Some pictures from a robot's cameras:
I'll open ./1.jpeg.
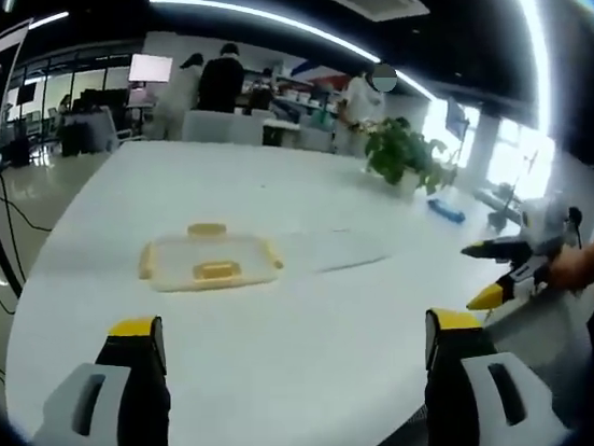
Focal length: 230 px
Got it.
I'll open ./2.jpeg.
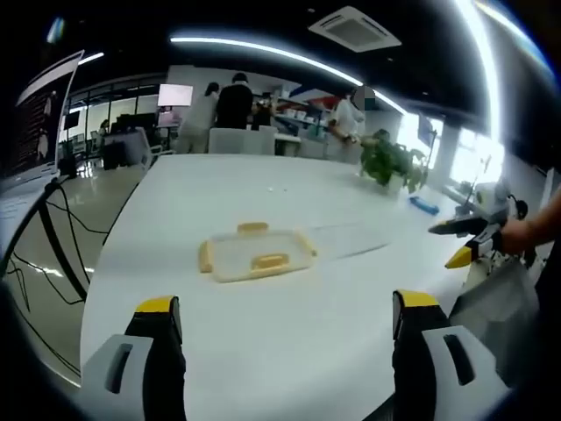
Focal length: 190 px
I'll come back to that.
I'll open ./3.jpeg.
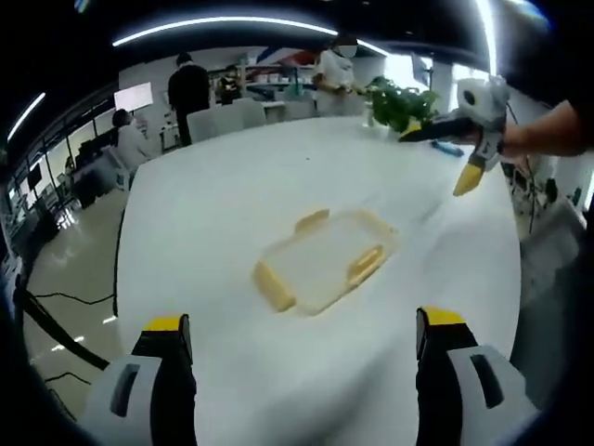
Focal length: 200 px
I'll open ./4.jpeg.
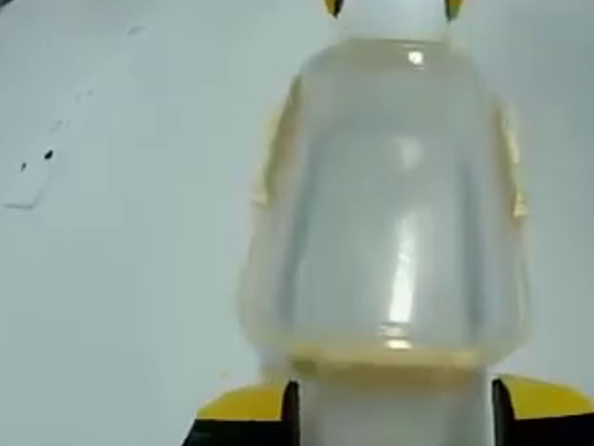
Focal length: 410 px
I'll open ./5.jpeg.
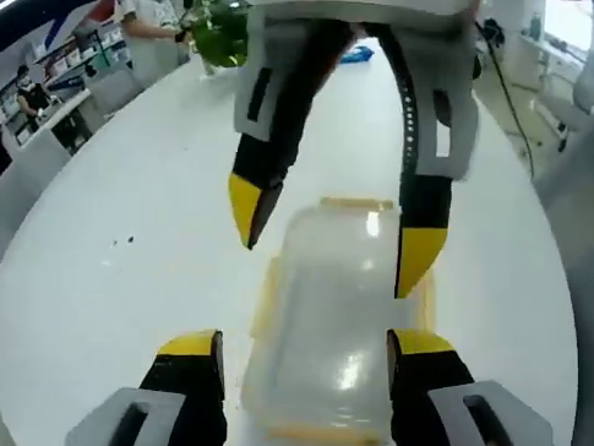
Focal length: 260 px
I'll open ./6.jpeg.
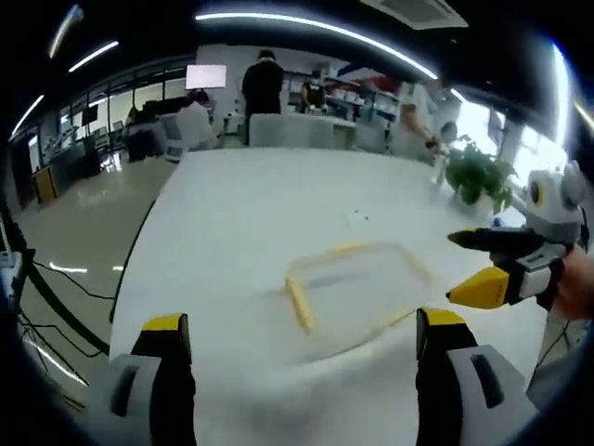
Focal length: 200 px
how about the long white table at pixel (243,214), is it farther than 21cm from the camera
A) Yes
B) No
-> A
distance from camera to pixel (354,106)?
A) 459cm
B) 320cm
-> A
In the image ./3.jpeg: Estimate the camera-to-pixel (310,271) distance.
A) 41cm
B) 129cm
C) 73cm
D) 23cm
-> D
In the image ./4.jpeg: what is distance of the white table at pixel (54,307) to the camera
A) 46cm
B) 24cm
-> B
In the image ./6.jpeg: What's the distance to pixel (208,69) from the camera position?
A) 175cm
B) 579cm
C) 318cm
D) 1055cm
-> A
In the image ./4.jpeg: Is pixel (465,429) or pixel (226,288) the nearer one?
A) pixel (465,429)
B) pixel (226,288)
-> A
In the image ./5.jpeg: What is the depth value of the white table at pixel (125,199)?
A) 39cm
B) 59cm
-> A
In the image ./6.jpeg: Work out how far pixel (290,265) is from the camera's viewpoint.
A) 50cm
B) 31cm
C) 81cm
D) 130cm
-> B
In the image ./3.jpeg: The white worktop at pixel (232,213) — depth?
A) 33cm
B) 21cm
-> A
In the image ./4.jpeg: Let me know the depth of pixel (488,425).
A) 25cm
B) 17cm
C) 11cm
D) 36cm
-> B
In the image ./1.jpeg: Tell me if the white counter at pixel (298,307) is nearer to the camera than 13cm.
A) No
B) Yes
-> A
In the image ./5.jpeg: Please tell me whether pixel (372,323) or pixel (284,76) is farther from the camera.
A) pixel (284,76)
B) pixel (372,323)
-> B
